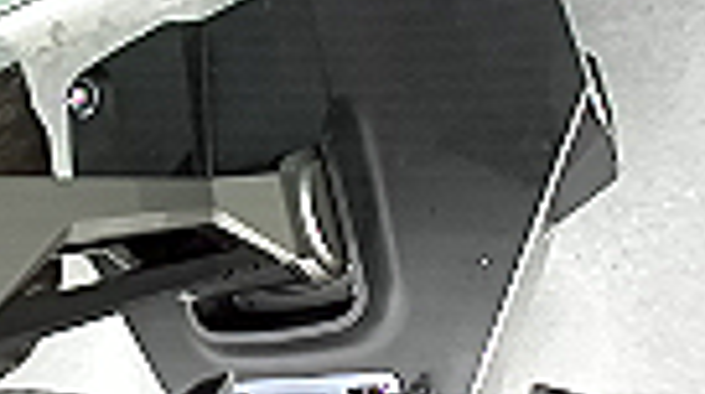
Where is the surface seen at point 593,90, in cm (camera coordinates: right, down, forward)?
(20.1, -8.9, 40.4)

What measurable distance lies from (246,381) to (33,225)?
33.5 cm

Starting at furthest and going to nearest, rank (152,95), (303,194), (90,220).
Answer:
(152,95) → (303,194) → (90,220)

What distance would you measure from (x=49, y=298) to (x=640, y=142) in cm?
70.8

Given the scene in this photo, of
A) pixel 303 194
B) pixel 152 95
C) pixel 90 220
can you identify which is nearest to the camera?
pixel 90 220

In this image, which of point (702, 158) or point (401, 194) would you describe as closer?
point (401, 194)

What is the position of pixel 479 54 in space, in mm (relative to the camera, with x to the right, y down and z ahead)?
(113, -128, 424)

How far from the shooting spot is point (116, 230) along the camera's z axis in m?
0.235

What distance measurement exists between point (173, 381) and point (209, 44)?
0.430m

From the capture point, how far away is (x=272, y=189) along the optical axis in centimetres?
35.9

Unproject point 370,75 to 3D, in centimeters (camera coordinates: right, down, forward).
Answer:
(1.7, -11.8, 45.2)

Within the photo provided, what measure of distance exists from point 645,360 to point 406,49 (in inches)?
21.68

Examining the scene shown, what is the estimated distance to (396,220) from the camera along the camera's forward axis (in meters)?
0.429

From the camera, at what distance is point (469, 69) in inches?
16.65

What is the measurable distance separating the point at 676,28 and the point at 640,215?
0.253m

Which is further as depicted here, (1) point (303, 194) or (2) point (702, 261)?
(2) point (702, 261)

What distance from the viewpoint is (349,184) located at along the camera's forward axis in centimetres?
44.4

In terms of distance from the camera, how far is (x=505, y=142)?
421 millimetres

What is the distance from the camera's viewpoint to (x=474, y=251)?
0.408 m

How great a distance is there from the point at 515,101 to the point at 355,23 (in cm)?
17.3

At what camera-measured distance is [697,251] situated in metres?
0.649

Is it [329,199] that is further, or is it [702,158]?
[702,158]

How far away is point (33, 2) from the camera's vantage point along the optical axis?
1.082 meters
